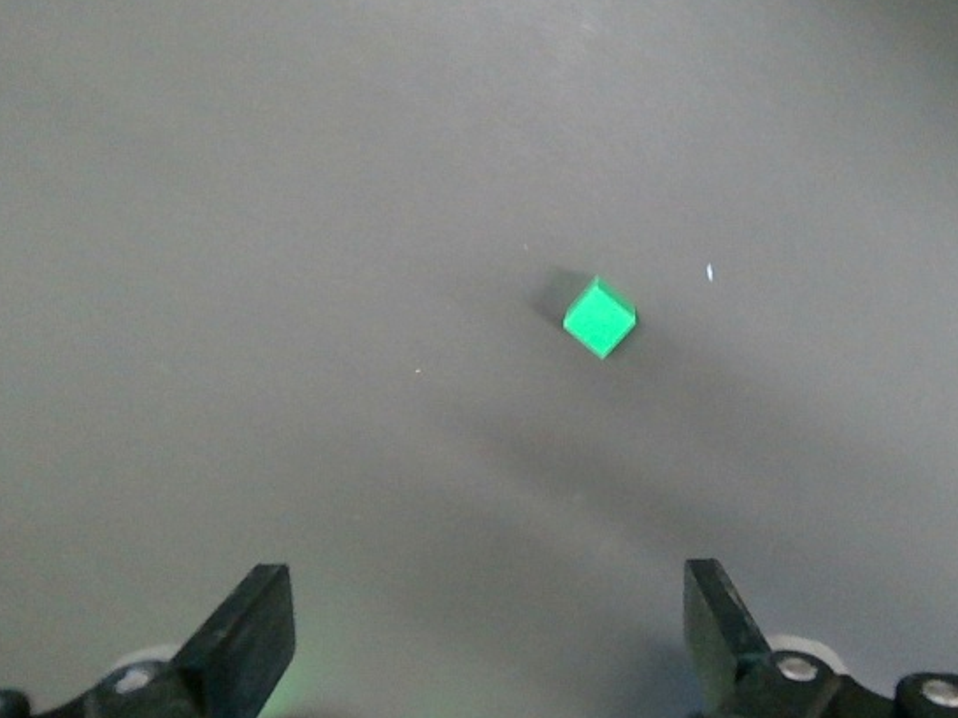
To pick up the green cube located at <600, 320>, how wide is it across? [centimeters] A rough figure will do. 4 centimeters
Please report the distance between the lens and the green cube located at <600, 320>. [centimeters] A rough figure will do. 47 centimeters
